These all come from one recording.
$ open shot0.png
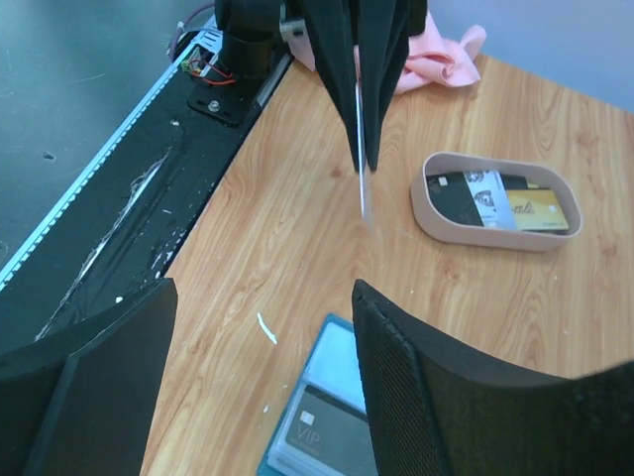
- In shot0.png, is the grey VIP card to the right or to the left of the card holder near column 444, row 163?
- left
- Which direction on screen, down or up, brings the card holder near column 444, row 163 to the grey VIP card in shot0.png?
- down
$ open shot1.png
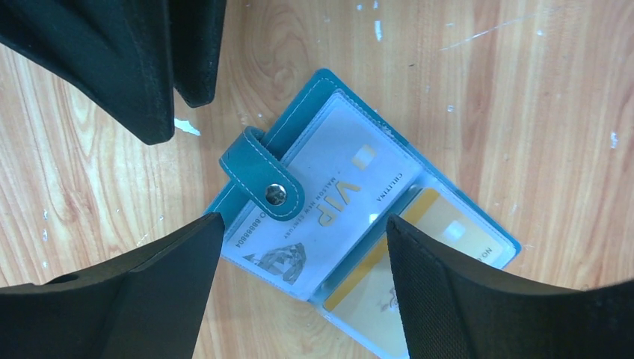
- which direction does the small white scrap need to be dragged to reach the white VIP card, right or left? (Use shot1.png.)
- right
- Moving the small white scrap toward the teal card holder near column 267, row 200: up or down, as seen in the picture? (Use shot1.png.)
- down
